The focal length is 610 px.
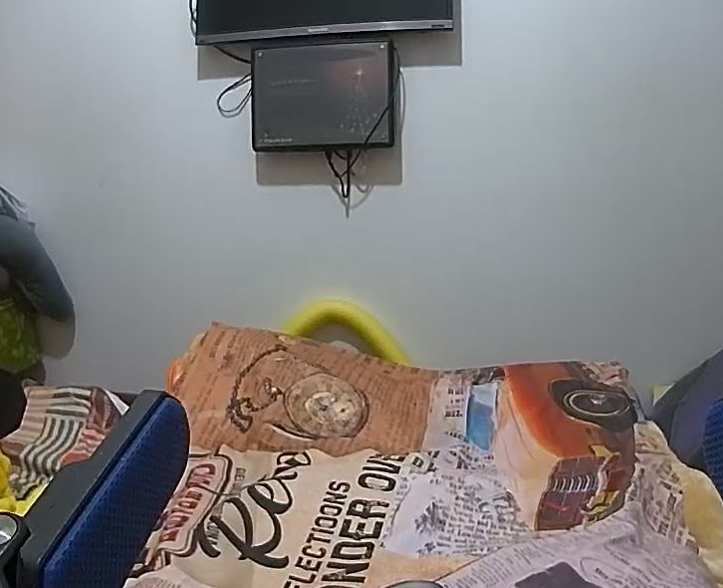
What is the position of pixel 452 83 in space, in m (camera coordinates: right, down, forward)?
(0.243, -0.574, 1.600)

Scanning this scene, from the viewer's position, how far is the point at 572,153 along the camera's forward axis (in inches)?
62.77

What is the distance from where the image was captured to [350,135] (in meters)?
1.601

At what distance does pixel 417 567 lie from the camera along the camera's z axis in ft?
1.748

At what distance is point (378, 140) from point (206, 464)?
1059 mm

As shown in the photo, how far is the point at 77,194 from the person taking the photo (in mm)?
1823

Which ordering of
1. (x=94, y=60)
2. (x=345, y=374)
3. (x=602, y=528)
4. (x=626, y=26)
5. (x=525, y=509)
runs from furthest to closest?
(x=94, y=60)
(x=626, y=26)
(x=345, y=374)
(x=525, y=509)
(x=602, y=528)

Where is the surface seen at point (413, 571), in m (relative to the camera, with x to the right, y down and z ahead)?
(0.042, 0.257, 0.528)

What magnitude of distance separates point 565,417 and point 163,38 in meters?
1.535

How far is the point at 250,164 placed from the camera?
1730mm

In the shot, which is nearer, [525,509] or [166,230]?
[525,509]

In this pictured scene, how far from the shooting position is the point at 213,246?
1797 millimetres

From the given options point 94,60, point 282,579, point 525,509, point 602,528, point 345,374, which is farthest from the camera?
point 94,60

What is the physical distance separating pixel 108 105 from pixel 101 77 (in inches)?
3.76

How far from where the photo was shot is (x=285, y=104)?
160.4 cm

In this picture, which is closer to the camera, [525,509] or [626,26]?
[525,509]

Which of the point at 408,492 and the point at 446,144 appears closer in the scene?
the point at 408,492

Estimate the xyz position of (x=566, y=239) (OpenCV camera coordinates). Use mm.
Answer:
(570, -147, 1650)

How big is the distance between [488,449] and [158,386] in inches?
53.30

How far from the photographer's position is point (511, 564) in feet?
1.691

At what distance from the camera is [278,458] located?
31.43 inches

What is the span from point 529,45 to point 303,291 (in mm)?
949

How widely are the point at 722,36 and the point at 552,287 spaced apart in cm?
91.3
